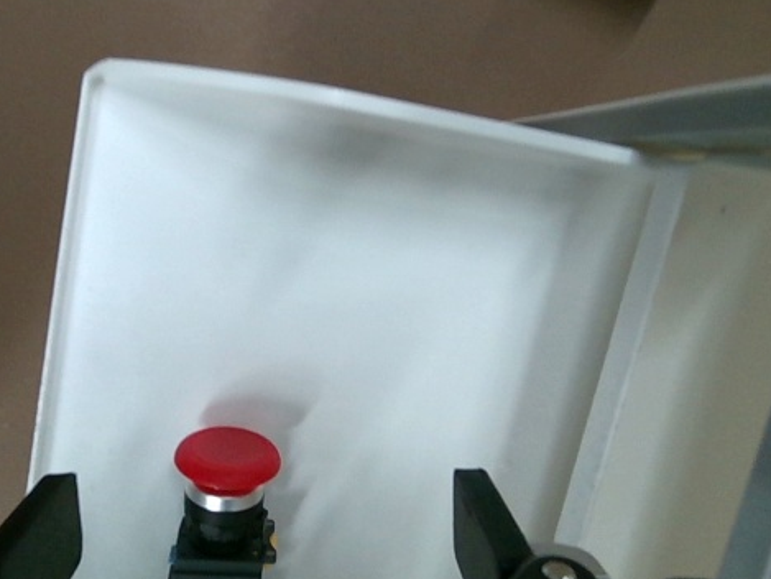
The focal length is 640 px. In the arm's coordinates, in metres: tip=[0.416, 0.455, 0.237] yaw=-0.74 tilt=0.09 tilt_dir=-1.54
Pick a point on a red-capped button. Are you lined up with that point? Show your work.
Red-capped button: pixel (229, 461)
Where the gripper would land: (264, 364)
Gap right in the picture ≈ -0.013 m
Gap up in the picture ≈ -0.026 m
Picture right, in the arm's axes = (cos(yaw), sin(yaw)) = (cos(-0.74), sin(-0.74)) = (0.738, -0.674)
Picture up, in the arm's axes = (-sin(yaw), cos(yaw)) = (0.674, 0.738)
Move = gap right · picture right + gap up · picture up = -0.013 · (0.738, -0.674) + (-0.026) · (0.674, 0.738) = (-0.027, -0.010) m
Target = tip + move = (0.416, 0.455) + (-0.027, -0.010) = (0.389, 0.445) m
Distance to move = √((-0.027)² + (-0.010)²) = 0.029 m
Lined up (within 0.02 m)? 0.029 ≥ 0.02, so no
